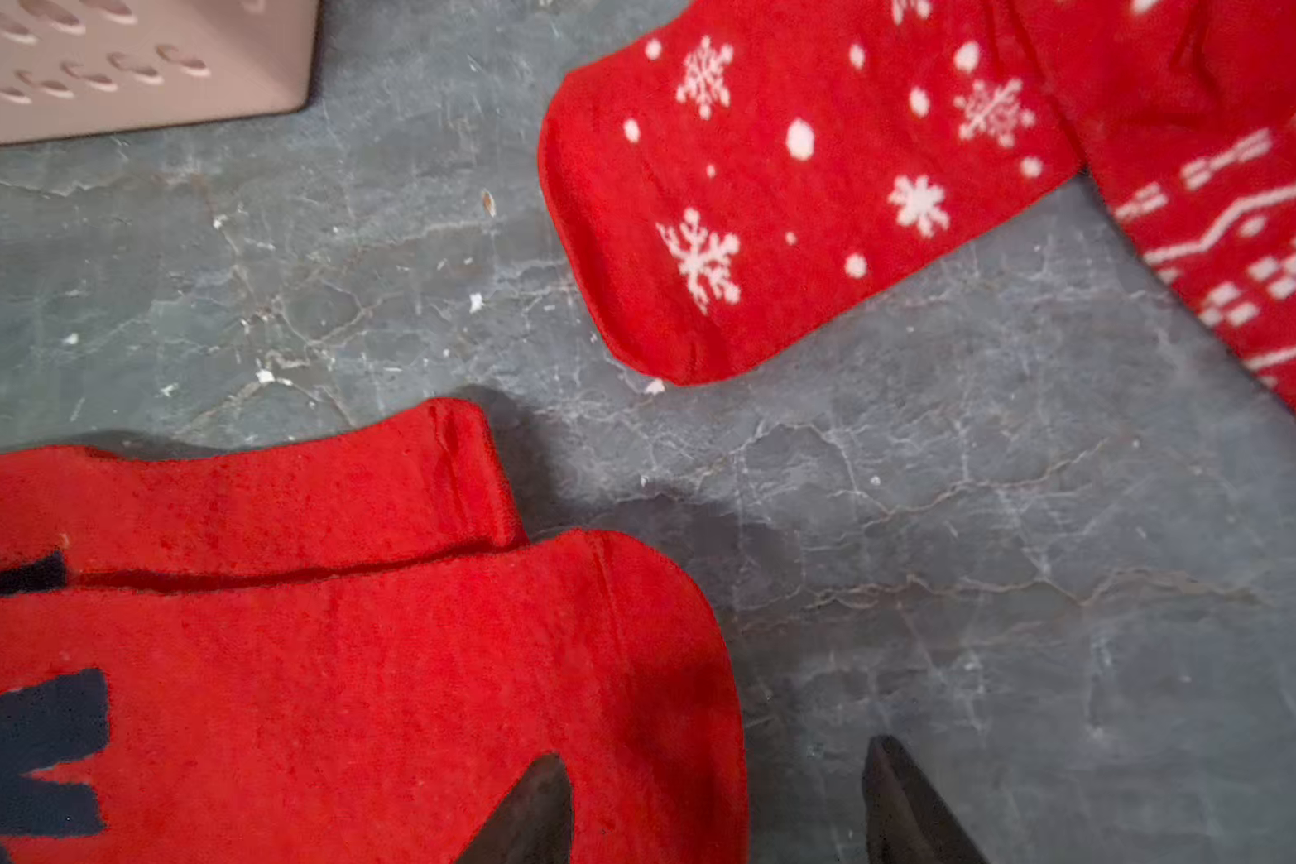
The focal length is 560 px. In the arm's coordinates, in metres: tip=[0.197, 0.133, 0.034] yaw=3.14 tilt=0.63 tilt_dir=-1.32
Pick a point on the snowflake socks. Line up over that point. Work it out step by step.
Snowflake socks: at (785, 189)
Going straight down, the gripper lands at: (731, 754)
Offset right in the image ~ 0.014 m
Offset up in the image ~ 0.117 m
Image right, in the arm's axes = (cos(yaw), sin(yaw)) = (cos(3.14), sin(3.14)) = (-1.000, 0.002)
Image up, in the arm's axes = (-sin(yaw), cos(yaw)) = (-0.002, -1.000)
Move = offset right * image right + offset up * image up = 0.014 * (-1.000, 0.002) + 0.117 * (-0.002, -1.000) = (-0.014, -0.117) m
Goal = tip + move = (0.197, 0.133) + (-0.014, -0.117) = (0.183, 0.016) m
Length of the move = sqrt((-0.014)**2 + (-0.117)**2) = 0.118 m
Lined up before the move (within 0.02 m)? 0.118 >= 0.02, so no
